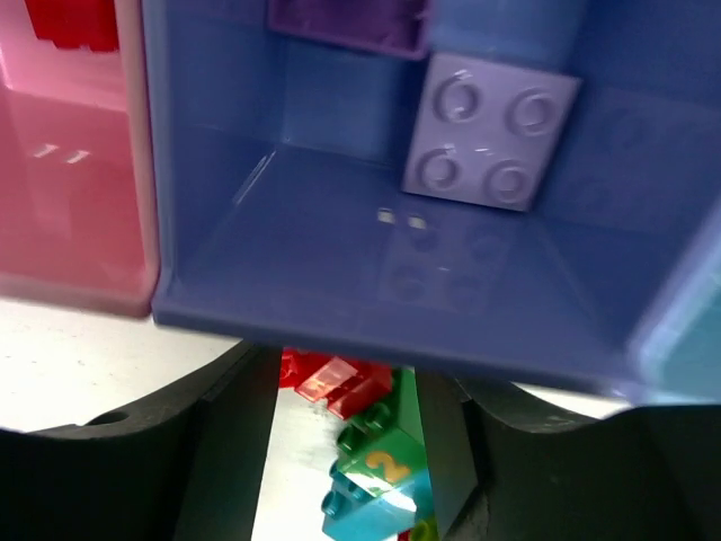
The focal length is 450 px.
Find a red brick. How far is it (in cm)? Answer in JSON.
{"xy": [70, 23], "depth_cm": 9.2}
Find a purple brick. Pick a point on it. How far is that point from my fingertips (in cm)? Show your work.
Where the fingertips would meet: at (347, 331), depth ≈ 14.9 cm
Purple brick: at (349, 23), depth ≈ 8.5 cm
Ahead = object depth - fingertip depth = 8.5 - 14.9 = -6.4 cm
Right of the fingertips ≈ 0.3 cm
Down from the fingertips ≈ -6.8 cm
Distance = √(ahead² + right² + down²) = √((-6.4)² + 0.3² + (-6.8)²) = 9.3 cm
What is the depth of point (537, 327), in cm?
7.4
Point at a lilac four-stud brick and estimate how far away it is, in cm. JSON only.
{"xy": [490, 132], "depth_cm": 9.8}
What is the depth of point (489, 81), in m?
0.092
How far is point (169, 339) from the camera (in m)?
0.166
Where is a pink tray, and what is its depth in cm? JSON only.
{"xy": [68, 169], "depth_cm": 8.7}
